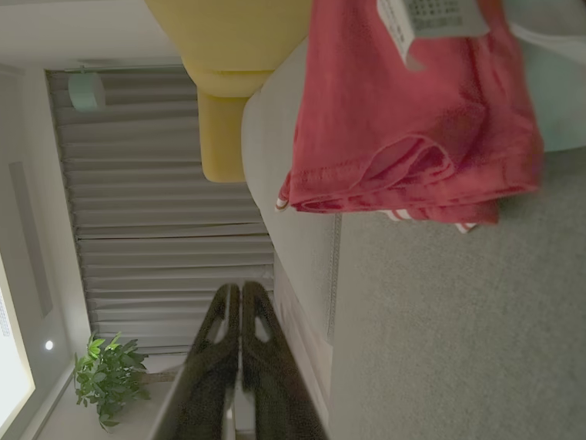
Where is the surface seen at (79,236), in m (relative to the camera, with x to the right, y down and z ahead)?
(-2.161, 0.157, 3.606)

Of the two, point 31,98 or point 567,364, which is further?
point 31,98

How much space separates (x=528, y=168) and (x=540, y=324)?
2.45 inches

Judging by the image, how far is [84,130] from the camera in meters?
3.429

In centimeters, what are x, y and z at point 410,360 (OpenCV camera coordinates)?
(7.3, 8.8, 24.1)

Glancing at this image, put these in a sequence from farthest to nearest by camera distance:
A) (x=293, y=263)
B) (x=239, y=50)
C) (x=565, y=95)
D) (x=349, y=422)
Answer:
(x=239, y=50), (x=293, y=263), (x=349, y=422), (x=565, y=95)

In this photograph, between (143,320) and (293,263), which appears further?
(143,320)

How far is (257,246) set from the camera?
3.914m

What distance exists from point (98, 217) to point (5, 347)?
146.0cm

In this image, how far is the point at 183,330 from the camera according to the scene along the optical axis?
13.057ft

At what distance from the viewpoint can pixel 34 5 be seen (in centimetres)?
152.0

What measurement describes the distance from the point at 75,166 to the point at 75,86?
2.989 ft

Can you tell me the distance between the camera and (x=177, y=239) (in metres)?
3.772

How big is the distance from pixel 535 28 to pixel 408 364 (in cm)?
18.5

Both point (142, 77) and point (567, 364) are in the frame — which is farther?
point (142, 77)

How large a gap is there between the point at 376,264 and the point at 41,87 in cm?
392.7

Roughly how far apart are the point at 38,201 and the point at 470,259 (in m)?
4.106

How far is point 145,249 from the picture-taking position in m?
3.739

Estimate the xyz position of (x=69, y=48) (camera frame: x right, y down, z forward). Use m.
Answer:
(-1.480, -1.150, 2.458)

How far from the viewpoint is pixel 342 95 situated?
0.647 feet

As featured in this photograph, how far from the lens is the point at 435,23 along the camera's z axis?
132mm

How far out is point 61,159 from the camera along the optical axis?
340.2 centimetres

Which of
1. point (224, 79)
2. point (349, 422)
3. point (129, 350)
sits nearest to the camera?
point (349, 422)
